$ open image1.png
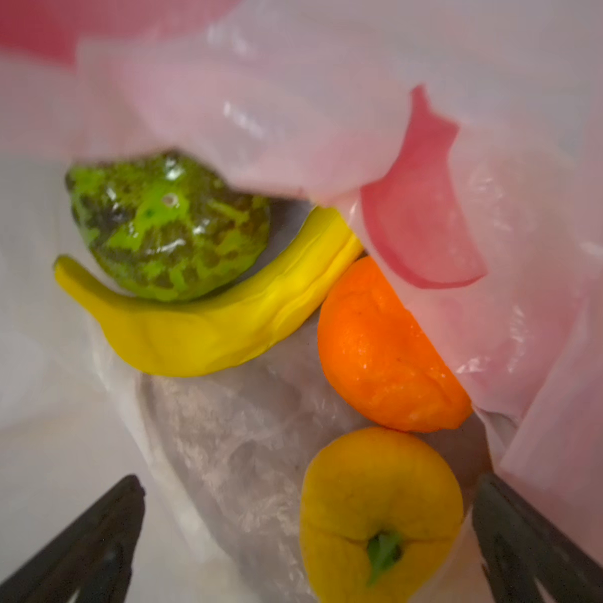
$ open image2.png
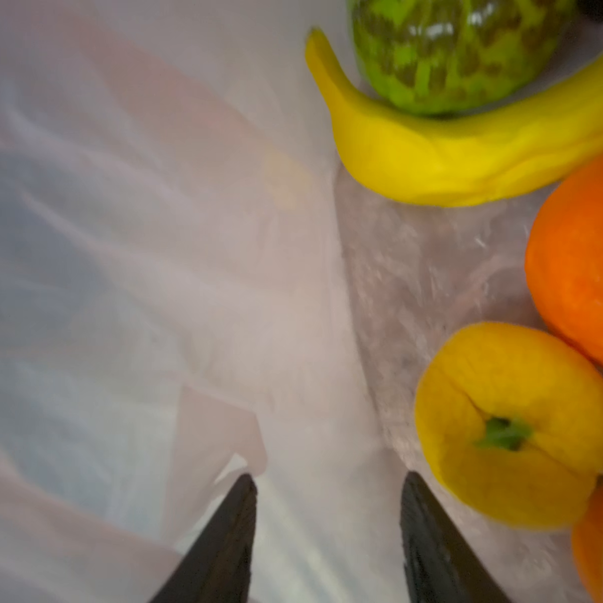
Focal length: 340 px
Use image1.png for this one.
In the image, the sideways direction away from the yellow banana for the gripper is right.
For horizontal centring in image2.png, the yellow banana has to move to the left.
